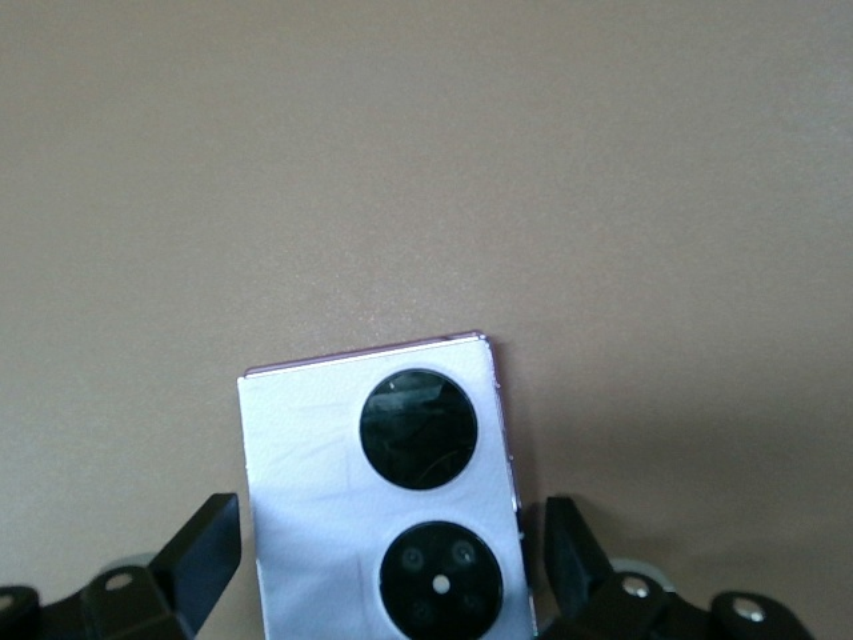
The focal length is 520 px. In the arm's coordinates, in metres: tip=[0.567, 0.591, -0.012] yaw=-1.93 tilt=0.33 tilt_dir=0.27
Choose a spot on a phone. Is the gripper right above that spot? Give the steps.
Phone: pixel (387, 495)
Where the gripper would land: (395, 509)
Error right in the picture ≈ 0.005 m
Error up in the picture ≈ 0.009 m
Picture right, in the arm's axes = (cos(yaw), sin(yaw)) = (cos(-1.93), sin(-1.93)) = (-0.352, -0.936)
Picture up, in the arm's axes = (-sin(yaw), cos(yaw)) = (0.936, -0.352)
Move = error right × picture right + error up × picture up = 0.005 × (-0.352, -0.936) + 0.009 × (0.936, -0.352) = (0.007, -0.008) m
Goal = tip + move = (0.567, 0.591) + (0.007, -0.008) = (0.574, 0.583) m
Length of the move = √(0.007² + (-0.008)²) = 0.011 m
Lined up (within 0.02 m)? 0.011 < 0.02, so yes
